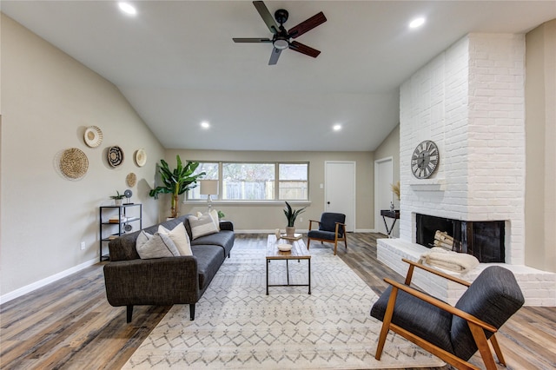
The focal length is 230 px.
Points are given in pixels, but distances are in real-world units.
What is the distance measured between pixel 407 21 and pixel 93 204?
5055mm

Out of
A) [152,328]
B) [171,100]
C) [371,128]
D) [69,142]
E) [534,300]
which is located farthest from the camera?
[371,128]

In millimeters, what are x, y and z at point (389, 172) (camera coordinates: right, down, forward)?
(2836, -320, 5789)

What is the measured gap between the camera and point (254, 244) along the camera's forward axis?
5020 millimetres

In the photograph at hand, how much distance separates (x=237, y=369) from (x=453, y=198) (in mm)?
3018

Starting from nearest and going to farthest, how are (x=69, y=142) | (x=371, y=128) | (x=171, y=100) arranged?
(x=69, y=142) < (x=171, y=100) < (x=371, y=128)

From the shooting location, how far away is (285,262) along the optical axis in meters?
3.81

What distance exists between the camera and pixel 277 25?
8.09 feet

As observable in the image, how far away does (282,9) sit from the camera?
231cm

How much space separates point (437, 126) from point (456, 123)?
28 cm

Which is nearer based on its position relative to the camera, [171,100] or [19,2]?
[19,2]

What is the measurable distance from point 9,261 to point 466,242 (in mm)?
5274

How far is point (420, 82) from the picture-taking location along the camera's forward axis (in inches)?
136

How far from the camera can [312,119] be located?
513cm

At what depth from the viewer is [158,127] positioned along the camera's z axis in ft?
17.6

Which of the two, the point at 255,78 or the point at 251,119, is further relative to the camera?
the point at 251,119

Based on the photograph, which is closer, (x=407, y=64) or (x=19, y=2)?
(x=19, y=2)

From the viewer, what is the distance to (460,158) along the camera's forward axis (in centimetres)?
281

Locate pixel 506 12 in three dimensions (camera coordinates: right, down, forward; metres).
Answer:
(2.36, -1.78, 2.36)

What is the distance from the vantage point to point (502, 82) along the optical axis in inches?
107

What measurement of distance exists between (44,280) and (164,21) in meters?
3.53

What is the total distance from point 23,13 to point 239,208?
488 cm

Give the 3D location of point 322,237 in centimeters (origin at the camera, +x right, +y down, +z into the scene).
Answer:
(88, 103, 446)
